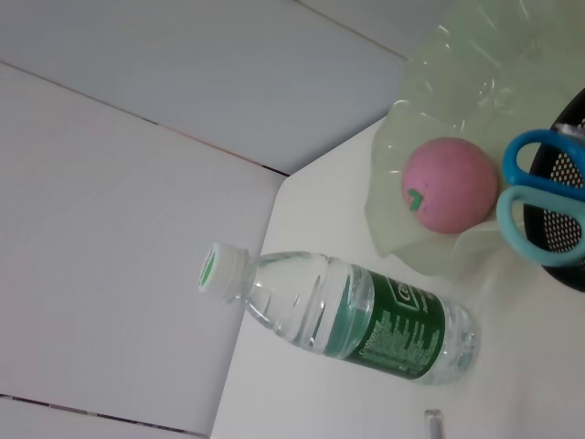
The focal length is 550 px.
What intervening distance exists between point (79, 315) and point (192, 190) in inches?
8.90

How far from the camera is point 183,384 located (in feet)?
2.527

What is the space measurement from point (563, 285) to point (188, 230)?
57.4cm

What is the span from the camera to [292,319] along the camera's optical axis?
324mm

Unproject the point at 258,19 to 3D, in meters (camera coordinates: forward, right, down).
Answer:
(0.500, -0.036, -0.181)

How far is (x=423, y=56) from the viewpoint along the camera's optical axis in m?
0.447

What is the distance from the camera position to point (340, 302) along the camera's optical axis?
1.063 feet

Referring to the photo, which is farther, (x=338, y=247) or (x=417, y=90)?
(x=338, y=247)

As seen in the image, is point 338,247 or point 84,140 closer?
point 338,247

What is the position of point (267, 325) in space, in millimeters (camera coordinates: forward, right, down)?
(332, -19, 63)

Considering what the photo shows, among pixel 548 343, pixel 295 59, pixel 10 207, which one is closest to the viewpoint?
pixel 548 343

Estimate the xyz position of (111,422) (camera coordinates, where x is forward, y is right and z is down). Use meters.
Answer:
(0.728, -0.244, 0.263)

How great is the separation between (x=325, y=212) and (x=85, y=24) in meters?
0.330

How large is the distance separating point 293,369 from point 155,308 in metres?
0.263

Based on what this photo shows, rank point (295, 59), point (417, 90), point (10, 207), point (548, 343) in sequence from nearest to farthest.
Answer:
point (548, 343) < point (417, 90) < point (295, 59) < point (10, 207)

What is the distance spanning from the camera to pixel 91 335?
728 mm

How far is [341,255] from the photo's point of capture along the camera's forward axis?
0.579m

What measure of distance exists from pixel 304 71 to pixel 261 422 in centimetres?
38.3

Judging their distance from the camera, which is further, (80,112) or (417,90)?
(80,112)

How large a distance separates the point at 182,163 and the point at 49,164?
0.174 meters

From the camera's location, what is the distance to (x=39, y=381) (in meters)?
0.698

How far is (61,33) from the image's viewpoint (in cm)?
61.4

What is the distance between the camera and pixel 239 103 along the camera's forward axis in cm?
67.2
